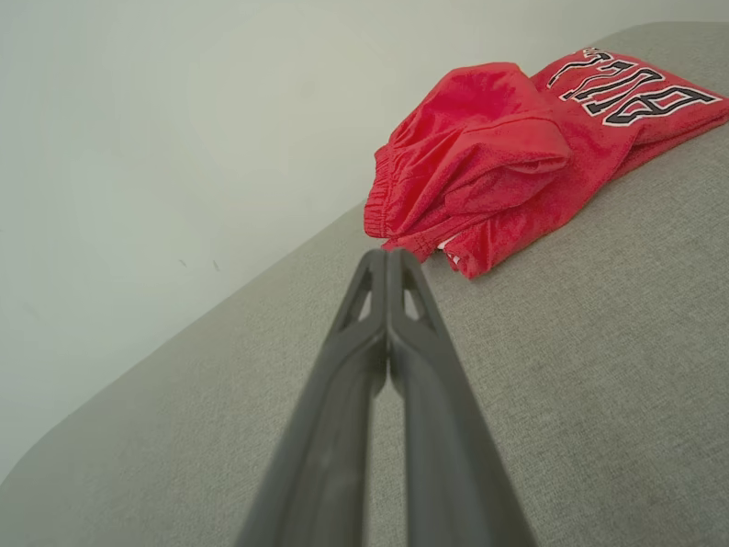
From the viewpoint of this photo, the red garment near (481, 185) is 11.0 in away.
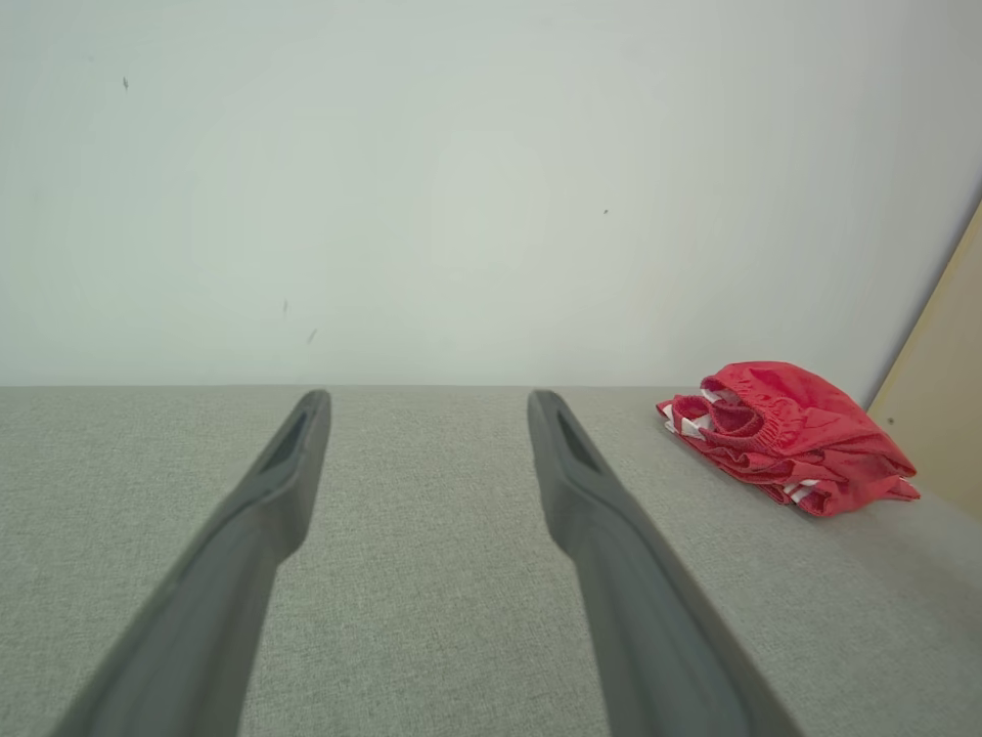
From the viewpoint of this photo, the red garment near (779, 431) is 15.5 in away.
